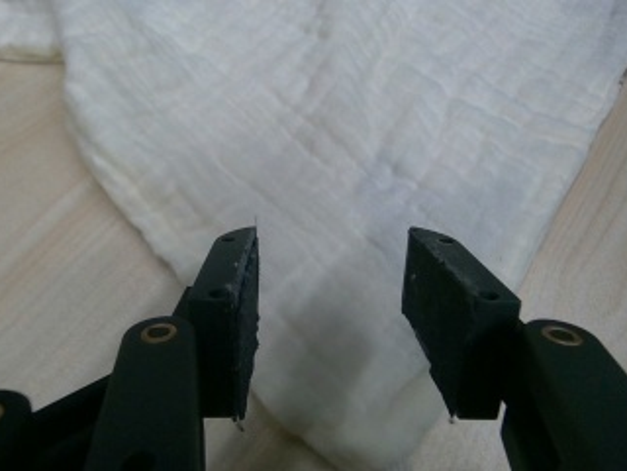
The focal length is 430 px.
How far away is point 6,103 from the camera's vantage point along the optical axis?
149 millimetres

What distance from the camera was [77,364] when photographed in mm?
117

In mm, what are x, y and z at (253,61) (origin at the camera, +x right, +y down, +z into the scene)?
(-24, -69, 167)

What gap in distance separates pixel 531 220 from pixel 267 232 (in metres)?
0.091

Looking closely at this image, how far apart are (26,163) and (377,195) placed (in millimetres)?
120

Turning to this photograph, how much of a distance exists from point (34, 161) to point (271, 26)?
105mm

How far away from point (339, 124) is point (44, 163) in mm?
104

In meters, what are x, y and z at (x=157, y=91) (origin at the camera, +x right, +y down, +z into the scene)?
(-0.059, -0.054, 0.157)

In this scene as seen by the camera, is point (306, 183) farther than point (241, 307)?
Yes

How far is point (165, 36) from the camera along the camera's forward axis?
0.553 ft

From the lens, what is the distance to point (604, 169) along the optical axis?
162mm

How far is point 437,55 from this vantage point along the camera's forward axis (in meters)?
0.178

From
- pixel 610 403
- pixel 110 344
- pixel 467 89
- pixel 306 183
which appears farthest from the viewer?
pixel 467 89

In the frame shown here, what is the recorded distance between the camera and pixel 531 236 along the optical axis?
147 millimetres

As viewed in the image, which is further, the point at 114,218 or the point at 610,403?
the point at 114,218

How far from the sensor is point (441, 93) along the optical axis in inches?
6.67

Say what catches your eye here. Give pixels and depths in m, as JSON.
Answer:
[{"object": "cloth", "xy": [351, 138], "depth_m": 0.157}]

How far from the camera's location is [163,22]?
171mm
